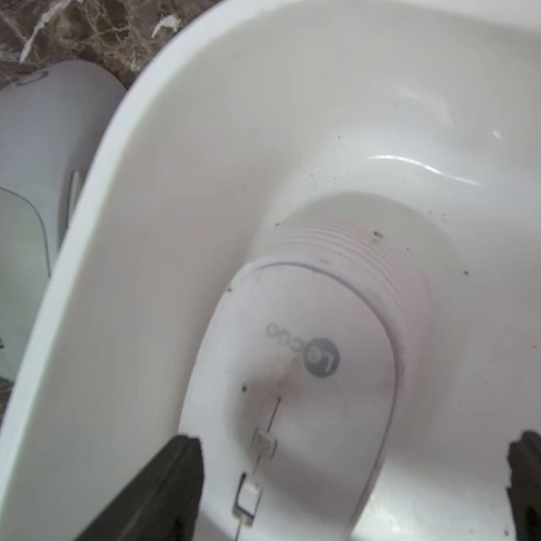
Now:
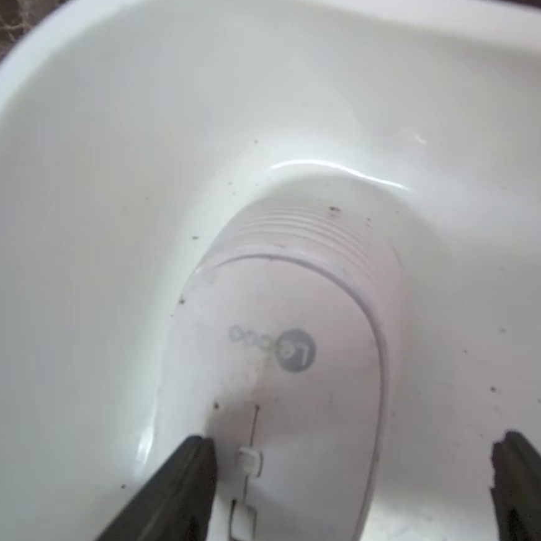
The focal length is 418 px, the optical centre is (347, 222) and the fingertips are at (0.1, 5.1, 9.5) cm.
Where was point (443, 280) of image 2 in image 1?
[512, 275]
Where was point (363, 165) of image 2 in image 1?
[440, 163]
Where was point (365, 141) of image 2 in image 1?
[445, 140]
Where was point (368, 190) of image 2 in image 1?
[440, 189]
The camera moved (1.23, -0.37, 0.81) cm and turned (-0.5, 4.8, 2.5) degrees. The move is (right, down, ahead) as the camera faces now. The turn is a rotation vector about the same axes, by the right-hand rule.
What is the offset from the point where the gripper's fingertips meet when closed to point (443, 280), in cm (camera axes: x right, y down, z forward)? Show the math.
Match in image 1: (512, 275)
Lens distortion: small
With the camera's turn undone = (512, 275) rotated by (0.5, -4.8, -2.5) degrees = (475, 264)
Shift in x = 475 − 443 = 32 px
Pixels from centre = 475 − 347 = 128 px
Depth = (focal length × move right − pixels from centre × move ahead) ÷ shift = (418 × 1.23 − 128 × 0.81) ÷ 32 = (514.14 − 103.68) ÷ 32 = 410.46 ÷ 32 = 12.8 cm
Right of the camera = (x − centre x) × depth ÷ focal length = (443 − 347) × 12.8 ÷ 418 = 2.9 cm
Down from the camera = (y − centre y) × depth ÷ focal length = (280 − 222) × 12.8 ÷ 418 = 1.8 cm
From the fingertips = (right, down, depth) − fingertips = (2.9, 1.8, 12.8) − (0.1, 5.1, 9.5) = (2.8, -3.3, 3.3) cm
Between the fingers? no
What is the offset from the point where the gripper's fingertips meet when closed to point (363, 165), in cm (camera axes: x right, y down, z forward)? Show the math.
Match in image 1: (440, 163)
Lens distortion: small
With the camera's turn undone = (440, 163) rotated by (0.5, -4.8, -2.5) degrees = (401, 157)
Shift in x = 401 − 363 = 38 px
Pixels from centre = 401 − 347 = 54 px
Depth = (focal length × move right − pixels from centre × move ahead) ÷ shift = (418 × 1.23 − 54 × 0.81) ÷ 38 = (514.14 − 43.74) ÷ 38 = 470.4 ÷ 38 = 12.4 cm
Right of the camera = (x − centre x) × depth ÷ focal length = (363 − 347) × 12.4 ÷ 418 = 0.5 cm
Down from the camera = (y − centre y) × depth ÷ focal length = (165 − 222) × 12.4 ÷ 418 = -1.7 cm
From the fingertips = (right, down, depth) − fingertips = (0.5, -1.7, 12.4) − (0.1, 5.1, 9.5) = (0.4, -6.8, 2.9) cm
Between the fingers? no
